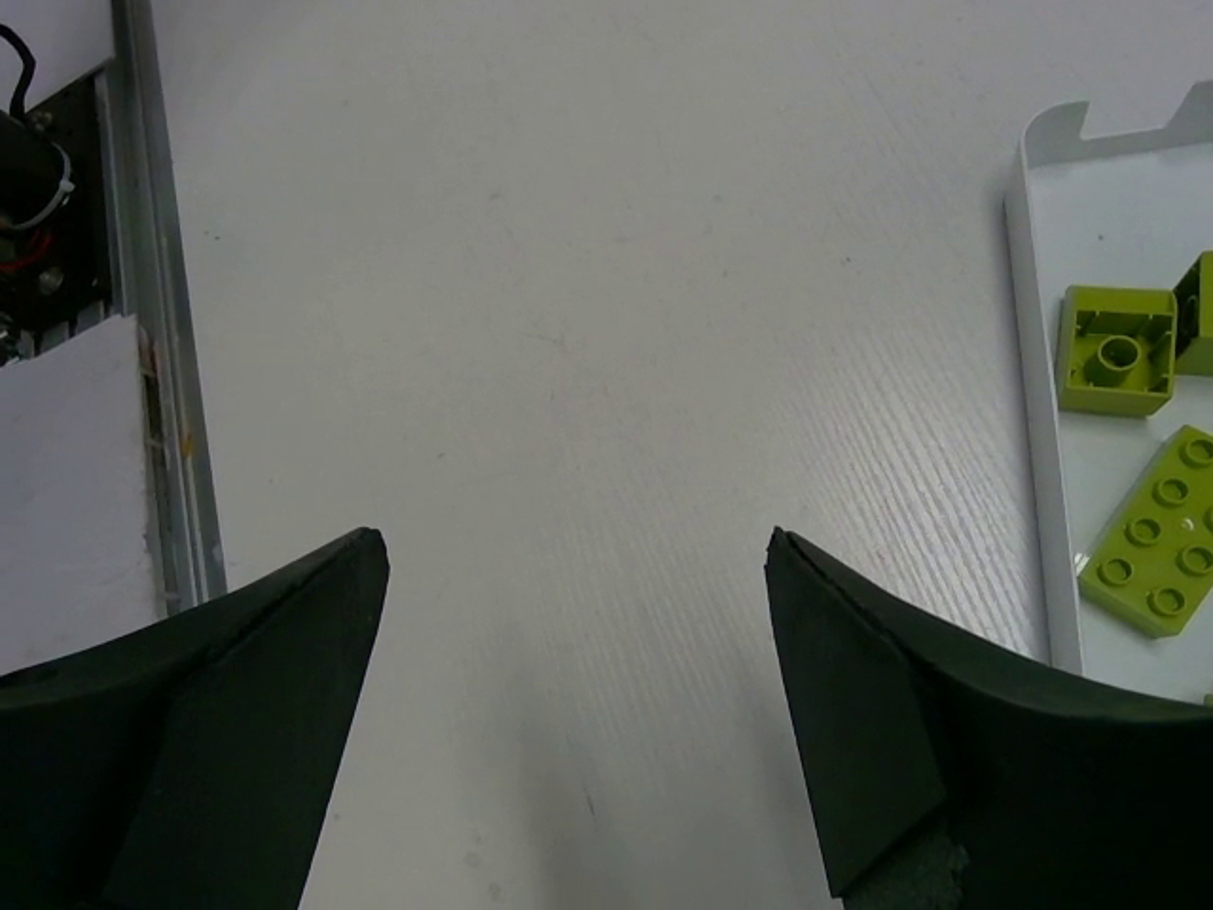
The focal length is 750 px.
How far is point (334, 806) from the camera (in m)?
0.33
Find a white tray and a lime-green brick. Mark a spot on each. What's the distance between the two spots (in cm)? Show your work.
White tray: at (1105, 209), depth ~ 29.1 cm
Lime-green brick: at (1119, 330), depth ~ 26.5 cm
Offset across the image ~ 5.4 cm
Depth offset = 29.1 - 26.5 = 2.6 cm
Straight-line distance = sqrt(offset across the image**2 + depth offset**2) = sqrt(5.4**2 + 2.6**2) = 6.0 cm
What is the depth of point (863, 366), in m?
0.31
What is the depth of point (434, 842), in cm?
30.8
